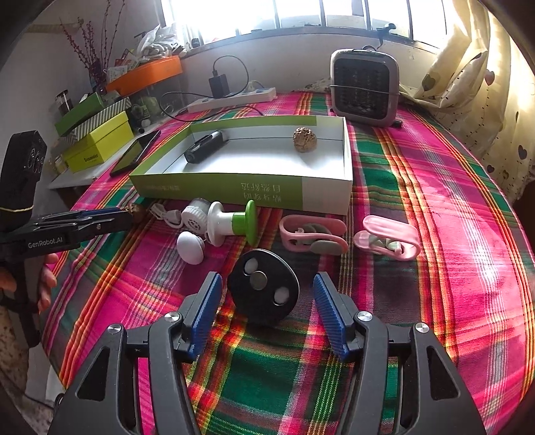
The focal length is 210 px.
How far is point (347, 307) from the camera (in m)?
0.081
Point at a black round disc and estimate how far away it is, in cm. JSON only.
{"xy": [276, 281], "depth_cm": 11.2}
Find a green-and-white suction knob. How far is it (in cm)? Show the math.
Pixel: (223, 224)
Edge pixels: (207, 223), (257, 223)
Size in the image = 257 - 207 = 50 px
Physical size ~ 3.4 cm
Depth = focal length * physical size / size in the image = 210 * 3.4 / 50 = 14.3 cm
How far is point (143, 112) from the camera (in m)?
0.535
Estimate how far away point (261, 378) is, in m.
0.090
